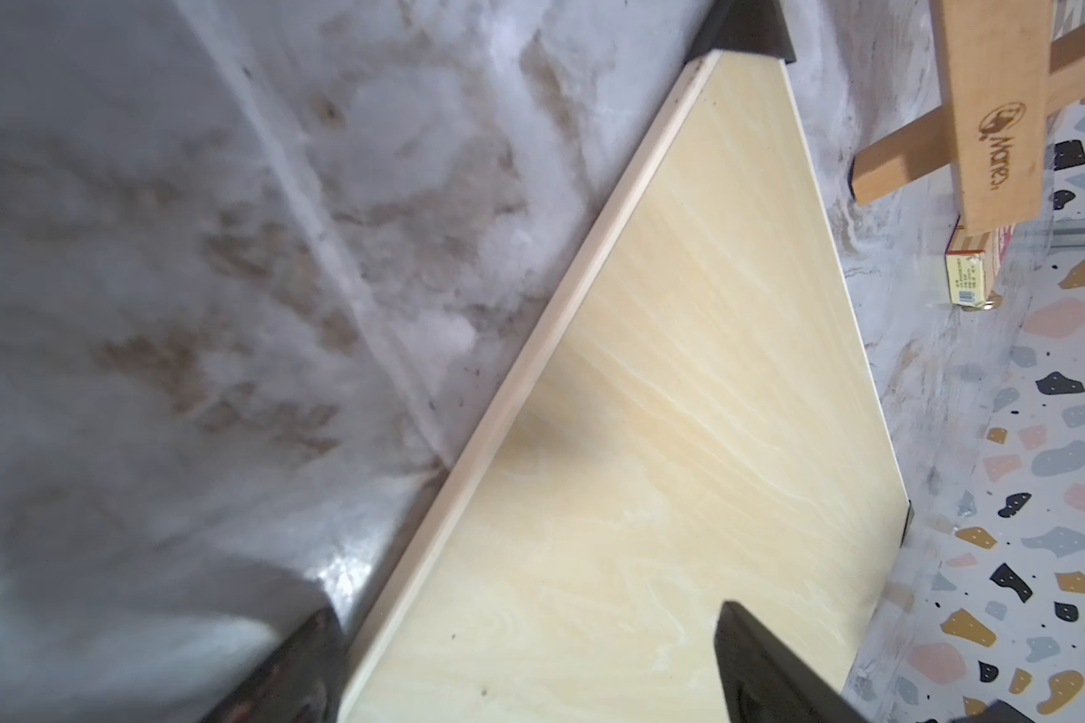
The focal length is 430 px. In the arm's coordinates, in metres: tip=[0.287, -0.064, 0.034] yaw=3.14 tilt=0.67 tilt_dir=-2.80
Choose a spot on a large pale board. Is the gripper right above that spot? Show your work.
Large pale board: at (691, 478)
Where the gripper would land: (479, 565)
Offset right in the image ≈ 0.097 m
Offset up in the image ≈ -0.007 m (measured parallel to the ground, though from here the point appears above the landing spot)
Image right, in the arm's axes = (cos(yaw), sin(yaw)) = (cos(3.14), sin(3.14)) = (-1.000, 0.002)
Image up, in the arm's axes = (-sin(yaw), cos(yaw)) = (-0.002, -1.000)
Move = offset right × image right + offset up × image up = 0.097 × (-1.000, 0.002) + (-0.007) × (-0.002, -1.000) = (-0.097, 0.007) m
Goal = tip + move = (0.287, -0.064) + (-0.097, 0.007) = (0.190, -0.057) m
Length of the move = √((-0.097)² + 0.007²) = 0.097 m
Lined up (within 0.02 m)? 0.097 ≥ 0.02, so no
